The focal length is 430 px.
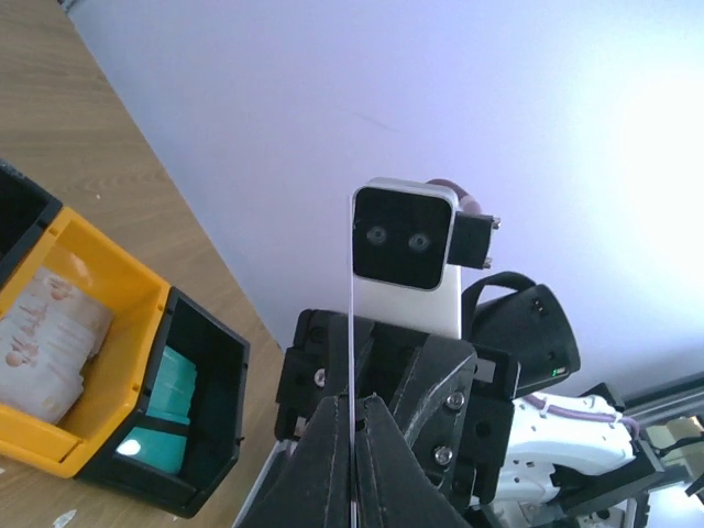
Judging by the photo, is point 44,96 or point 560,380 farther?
point 44,96

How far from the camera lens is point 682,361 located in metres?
0.682

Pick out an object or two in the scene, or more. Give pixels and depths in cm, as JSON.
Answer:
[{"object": "black bin", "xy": [215, 347], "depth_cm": 49.0}, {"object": "cards", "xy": [50, 337], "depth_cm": 36.8}, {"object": "yellow bin", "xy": [45, 439], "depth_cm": 30.3}]

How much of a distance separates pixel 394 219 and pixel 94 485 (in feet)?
1.179

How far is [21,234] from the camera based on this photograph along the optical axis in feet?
1.131

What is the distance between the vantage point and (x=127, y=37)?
66.0 centimetres

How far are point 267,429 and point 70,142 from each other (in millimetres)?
444

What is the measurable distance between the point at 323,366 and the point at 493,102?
531mm

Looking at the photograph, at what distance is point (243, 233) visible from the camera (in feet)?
2.356

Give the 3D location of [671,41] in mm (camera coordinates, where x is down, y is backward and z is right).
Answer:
(-285, -536, 403)

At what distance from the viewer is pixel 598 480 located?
417 mm

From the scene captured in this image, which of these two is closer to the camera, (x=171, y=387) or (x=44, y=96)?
(x=171, y=387)

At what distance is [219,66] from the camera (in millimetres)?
647

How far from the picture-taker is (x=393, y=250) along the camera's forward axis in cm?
18.5

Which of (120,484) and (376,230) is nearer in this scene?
(376,230)

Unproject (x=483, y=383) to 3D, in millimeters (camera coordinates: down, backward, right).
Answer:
(50, -188, 58)

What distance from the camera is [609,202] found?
61.5 centimetres

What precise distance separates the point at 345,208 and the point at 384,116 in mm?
148
